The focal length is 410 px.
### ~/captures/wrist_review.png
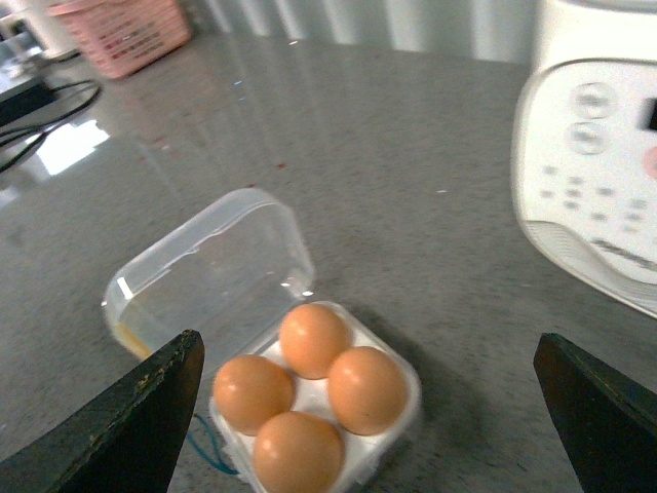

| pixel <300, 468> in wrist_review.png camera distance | 0.183 m. |
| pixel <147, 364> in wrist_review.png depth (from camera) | 0.082 m. |
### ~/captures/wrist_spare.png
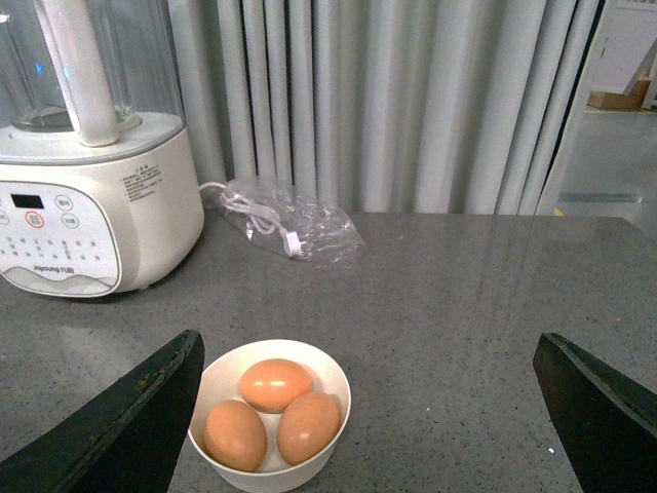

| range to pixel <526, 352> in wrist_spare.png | 0.401 m. |
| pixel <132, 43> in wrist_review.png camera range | 0.961 m. |
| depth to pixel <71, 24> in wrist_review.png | 0.898 m. |
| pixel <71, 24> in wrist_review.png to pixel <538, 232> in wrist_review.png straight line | 1.075 m. |
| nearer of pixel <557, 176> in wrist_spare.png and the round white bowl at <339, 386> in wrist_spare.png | The round white bowl at <339, 386> in wrist_spare.png. |
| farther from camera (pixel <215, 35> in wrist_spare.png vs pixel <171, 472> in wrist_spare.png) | Pixel <215, 35> in wrist_spare.png. |
